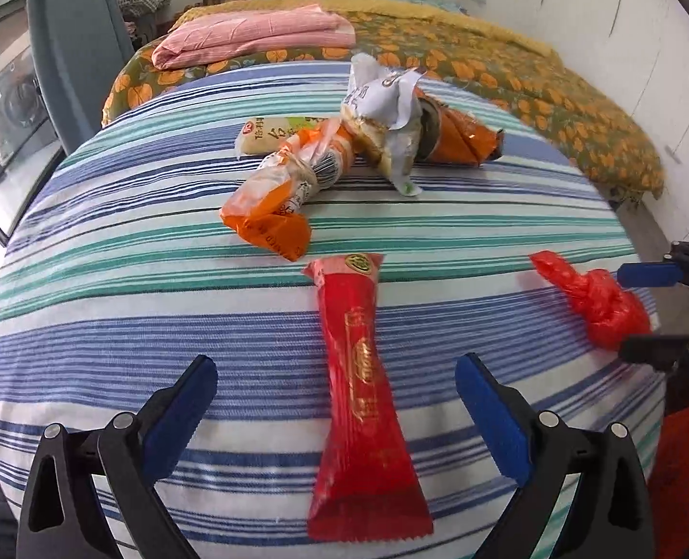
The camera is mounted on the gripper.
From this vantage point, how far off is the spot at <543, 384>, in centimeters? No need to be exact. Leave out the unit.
13
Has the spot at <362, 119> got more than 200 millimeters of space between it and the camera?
no
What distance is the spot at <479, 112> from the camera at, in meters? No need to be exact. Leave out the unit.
0.31
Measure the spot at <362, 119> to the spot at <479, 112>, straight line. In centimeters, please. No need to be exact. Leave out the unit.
25
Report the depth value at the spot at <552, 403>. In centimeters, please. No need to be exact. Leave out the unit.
12
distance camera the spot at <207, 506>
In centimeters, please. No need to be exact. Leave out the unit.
9
